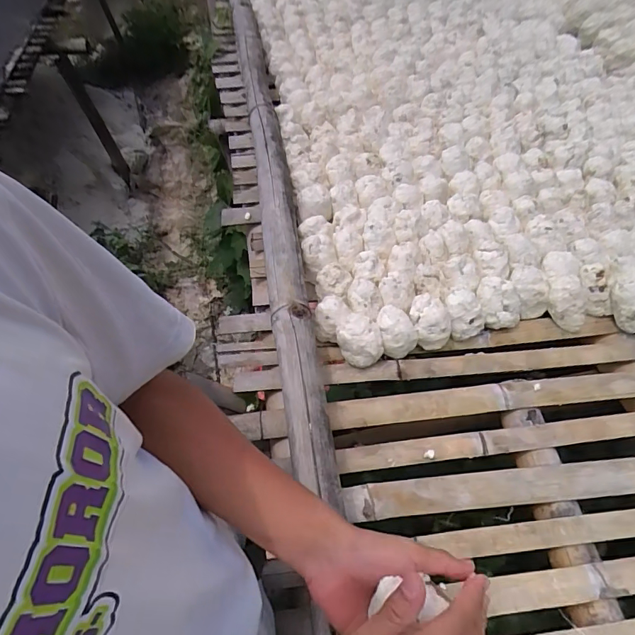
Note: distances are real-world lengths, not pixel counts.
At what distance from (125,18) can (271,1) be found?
157.3 cm

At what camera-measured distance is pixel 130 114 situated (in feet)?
7.471

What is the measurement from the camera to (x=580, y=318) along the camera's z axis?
2.410ft

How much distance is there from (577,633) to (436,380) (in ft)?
1.114

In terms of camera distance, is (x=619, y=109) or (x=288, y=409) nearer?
(x=288, y=409)

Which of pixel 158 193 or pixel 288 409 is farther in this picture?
pixel 158 193

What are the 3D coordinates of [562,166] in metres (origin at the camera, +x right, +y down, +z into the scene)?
(0.502, -0.310, 0.912)

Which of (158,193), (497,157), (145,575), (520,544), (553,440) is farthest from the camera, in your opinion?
(158,193)

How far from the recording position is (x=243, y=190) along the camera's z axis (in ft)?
3.111

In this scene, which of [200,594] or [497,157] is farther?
[497,157]

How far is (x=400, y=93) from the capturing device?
1035 millimetres

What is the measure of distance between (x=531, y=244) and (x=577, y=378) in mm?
245

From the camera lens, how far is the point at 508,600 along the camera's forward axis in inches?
20.28

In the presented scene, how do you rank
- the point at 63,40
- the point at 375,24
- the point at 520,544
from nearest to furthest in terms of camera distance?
1. the point at 520,544
2. the point at 375,24
3. the point at 63,40

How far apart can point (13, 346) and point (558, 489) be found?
2.099 ft

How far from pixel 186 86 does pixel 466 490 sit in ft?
8.071

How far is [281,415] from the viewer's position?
0.651m

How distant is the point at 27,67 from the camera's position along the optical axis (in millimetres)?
1388

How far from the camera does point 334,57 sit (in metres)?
1.108

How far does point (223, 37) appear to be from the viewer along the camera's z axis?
1323 millimetres

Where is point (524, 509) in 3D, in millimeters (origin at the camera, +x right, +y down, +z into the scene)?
(270, 252, 582)

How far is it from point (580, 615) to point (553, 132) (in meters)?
0.890

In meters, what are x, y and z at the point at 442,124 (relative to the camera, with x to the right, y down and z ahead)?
(0.272, -0.420, 0.966)
